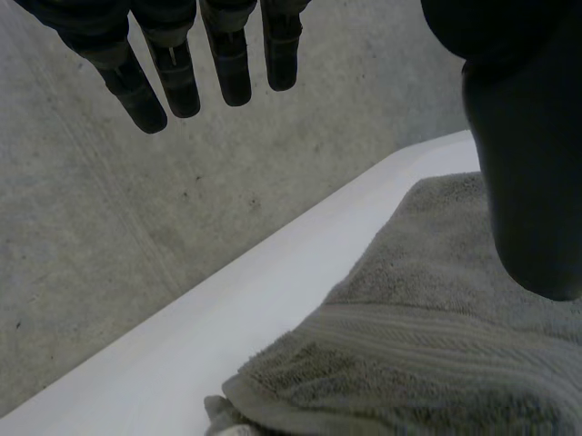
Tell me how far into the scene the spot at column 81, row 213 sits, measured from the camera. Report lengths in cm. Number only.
55.5

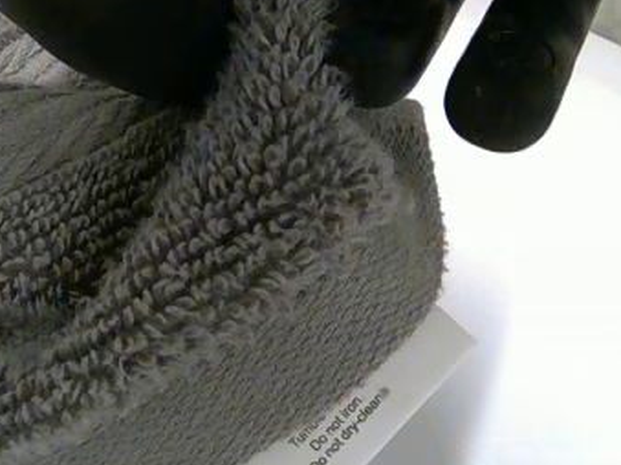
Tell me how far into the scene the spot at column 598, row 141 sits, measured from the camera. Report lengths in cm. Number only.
46.3

